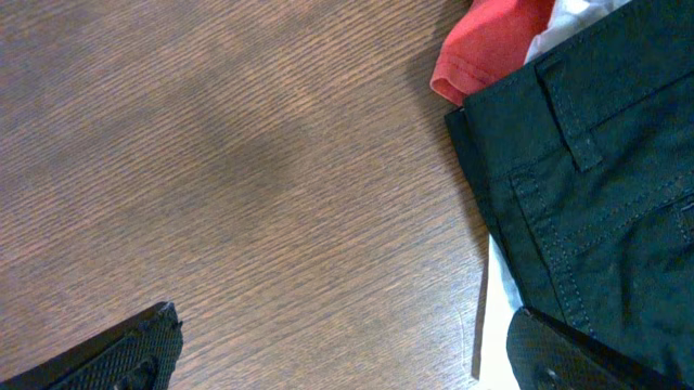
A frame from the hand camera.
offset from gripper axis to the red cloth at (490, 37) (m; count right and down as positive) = +0.074, -0.070
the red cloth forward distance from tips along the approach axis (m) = 0.124
